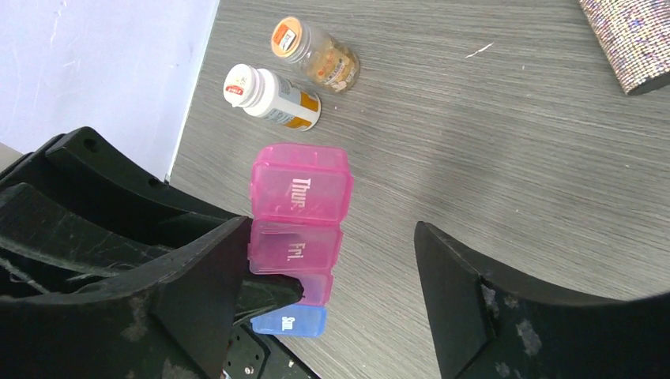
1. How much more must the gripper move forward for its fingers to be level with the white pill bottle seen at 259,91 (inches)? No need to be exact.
Roughly 8 inches.
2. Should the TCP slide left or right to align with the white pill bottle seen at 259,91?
Left.
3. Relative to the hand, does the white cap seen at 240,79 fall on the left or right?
Left.
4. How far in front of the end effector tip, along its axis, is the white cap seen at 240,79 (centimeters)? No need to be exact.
Roughly 21 centimeters.
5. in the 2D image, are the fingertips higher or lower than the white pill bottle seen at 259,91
Lower.
